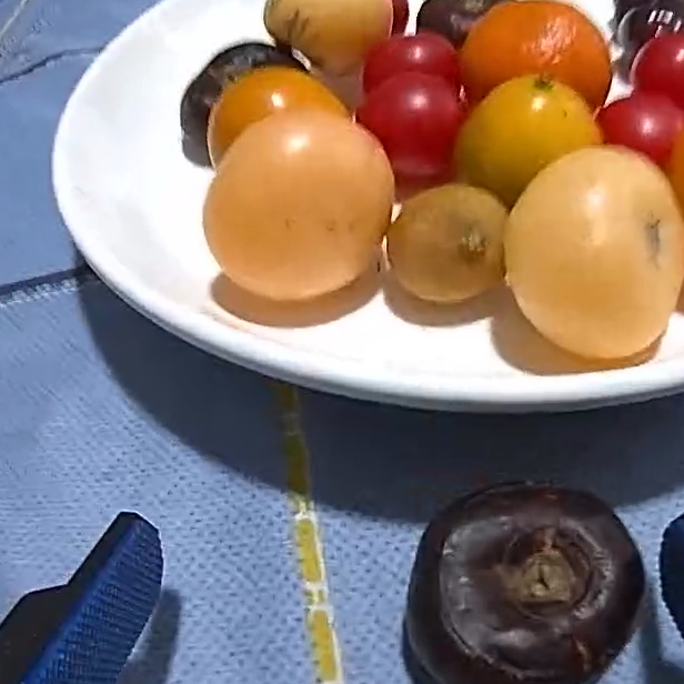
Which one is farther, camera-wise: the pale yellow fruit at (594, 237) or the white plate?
white plate
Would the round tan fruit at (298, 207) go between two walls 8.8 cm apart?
yes
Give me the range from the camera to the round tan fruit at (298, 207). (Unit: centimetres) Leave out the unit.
13.8
